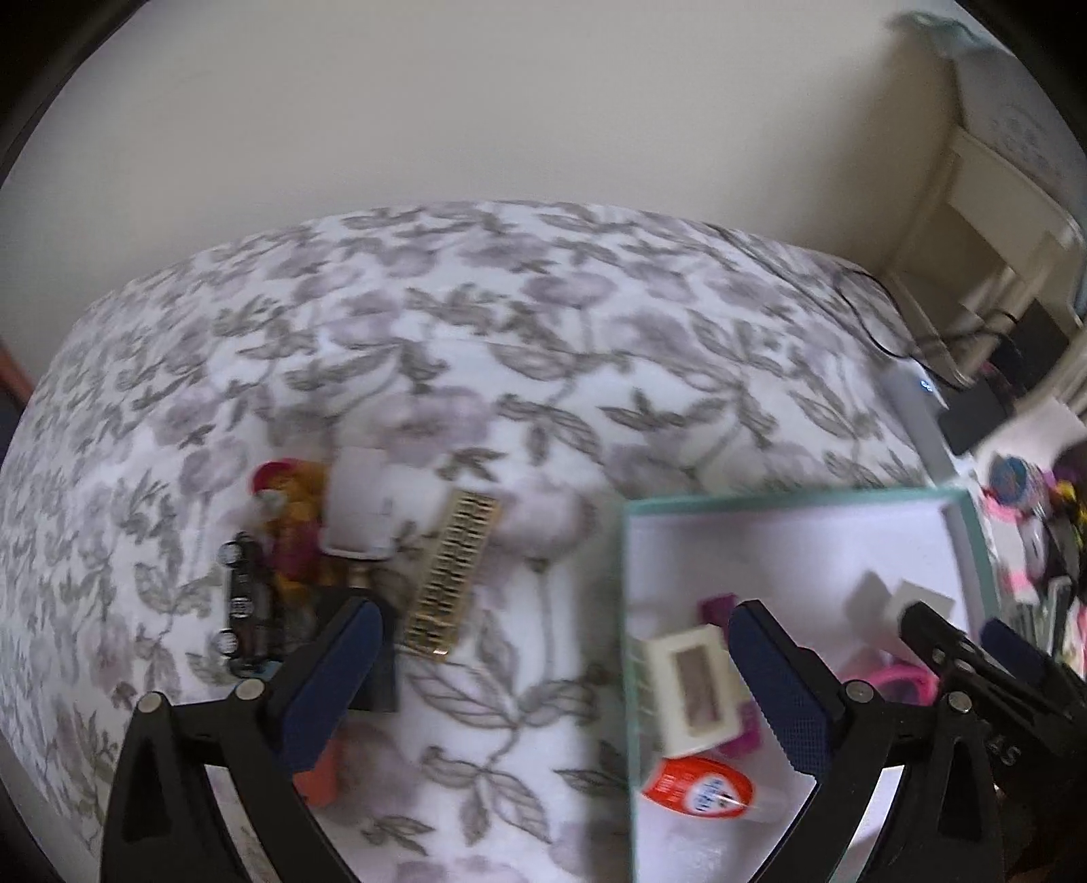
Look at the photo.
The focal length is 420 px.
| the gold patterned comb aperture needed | 2.1 cm |
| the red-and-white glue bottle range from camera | 12.9 cm |
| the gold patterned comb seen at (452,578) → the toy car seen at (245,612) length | 10.4 cm |
